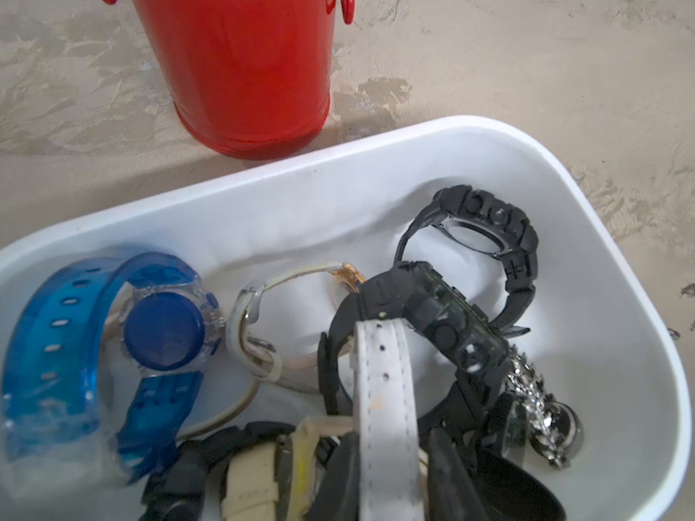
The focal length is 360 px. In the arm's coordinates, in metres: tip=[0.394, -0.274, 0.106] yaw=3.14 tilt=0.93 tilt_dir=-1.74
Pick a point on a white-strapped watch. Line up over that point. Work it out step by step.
White-strapped watch: pixel (384, 403)
Spot straight below the gripper: (397, 446)
Error right in the image: about -0.006 m
Error up in the image: about 0.009 m
Image right, in the arm's axes = (cos(yaw), sin(yaw)) = (cos(3.14), sin(3.14)) = (-1.000, 0.002)
Image up, in the arm's axes = (-sin(yaw), cos(yaw)) = (-0.002, -1.000)
Move = error right * image right + error up * image up = -0.006 * (-1.000, 0.002) + 0.009 * (-0.002, -1.000) = (0.006, -0.009) m
Goal = tip + move = (0.394, -0.274) + (0.006, -0.009) = (0.400, -0.283) m
Length of the move = sqrt(0.006^2 + (-0.009)^2) = 0.011 m
Lined up already (within 0.02 m)? 0.011 < 0.02, so yes
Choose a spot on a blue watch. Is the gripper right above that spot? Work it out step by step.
Blue watch: pixel (165, 324)
Spot straight below the gripper: (397, 446)
Error right in the image: about -0.081 m
Error up in the image: about 0.039 m
Image right, in the arm's axes = (cos(yaw), sin(yaw)) = (cos(3.14), sin(3.14)) = (-1.000, 0.002)
Image up, in the arm's axes = (-sin(yaw), cos(yaw)) = (-0.002, -1.000)
Move = error right * image right + error up * image up = -0.081 * (-1.000, 0.002) + 0.039 * (-0.002, -1.000) = (0.081, -0.039) m
Goal = tip + move = (0.394, -0.274) + (0.081, -0.039) = (0.475, -0.313) m
Length of the move = sqrt(0.081^2 + (-0.039)^2) = 0.090 m
Lined up (within 0.02 m)? 0.090 >= 0.02, so no
